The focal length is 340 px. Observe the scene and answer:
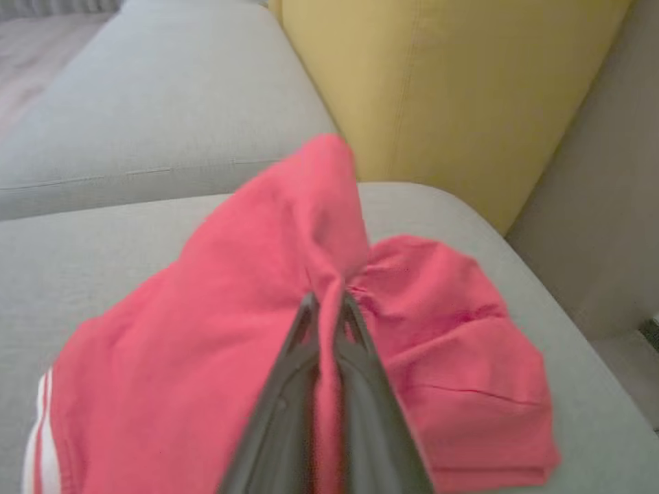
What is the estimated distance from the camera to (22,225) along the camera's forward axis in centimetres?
32.9

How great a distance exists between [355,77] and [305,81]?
20.3cm

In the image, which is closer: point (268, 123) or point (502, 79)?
point (502, 79)

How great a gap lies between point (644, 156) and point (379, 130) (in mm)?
341

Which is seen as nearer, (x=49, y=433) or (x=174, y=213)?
(x=49, y=433)

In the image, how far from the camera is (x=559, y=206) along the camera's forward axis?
55.6 cm

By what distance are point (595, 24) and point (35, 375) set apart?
641mm

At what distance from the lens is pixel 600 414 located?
0.216m

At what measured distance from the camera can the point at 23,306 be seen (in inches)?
9.60

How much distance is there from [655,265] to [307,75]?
736 mm

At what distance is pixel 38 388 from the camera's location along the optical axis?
198 millimetres

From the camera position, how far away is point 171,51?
0.778 m

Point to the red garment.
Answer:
(193,328)

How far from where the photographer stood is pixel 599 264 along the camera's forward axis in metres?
0.512

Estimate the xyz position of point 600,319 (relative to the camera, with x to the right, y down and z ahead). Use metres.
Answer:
(0.492, 0.131, 0.601)

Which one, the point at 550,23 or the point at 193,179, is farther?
the point at 193,179

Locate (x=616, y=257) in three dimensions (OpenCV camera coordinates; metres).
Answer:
(0.418, 0.015, 0.487)

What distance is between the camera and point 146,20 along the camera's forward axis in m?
1.027
